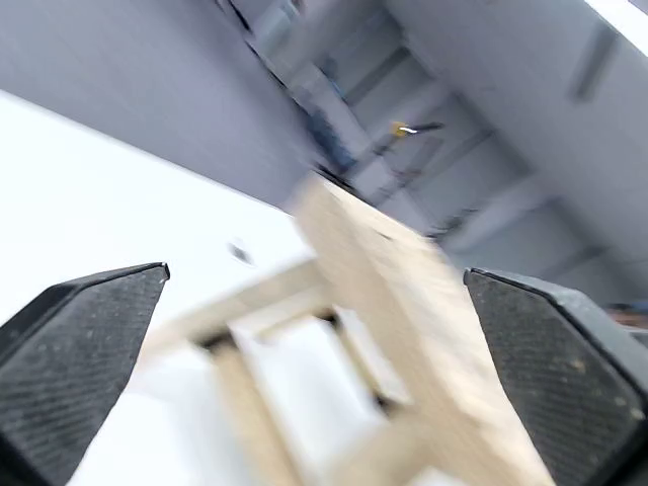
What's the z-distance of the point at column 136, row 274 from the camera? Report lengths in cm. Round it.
Looks like 8 centimetres.
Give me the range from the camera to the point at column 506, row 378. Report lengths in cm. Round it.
I'd say 8 centimetres.
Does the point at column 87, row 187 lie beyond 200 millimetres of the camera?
Yes
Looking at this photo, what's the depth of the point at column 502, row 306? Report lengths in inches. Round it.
The depth is 3 inches.
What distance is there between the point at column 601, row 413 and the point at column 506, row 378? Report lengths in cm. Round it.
Just about 3 centimetres.
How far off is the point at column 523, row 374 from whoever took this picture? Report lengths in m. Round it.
About 0.07 metres from the camera.
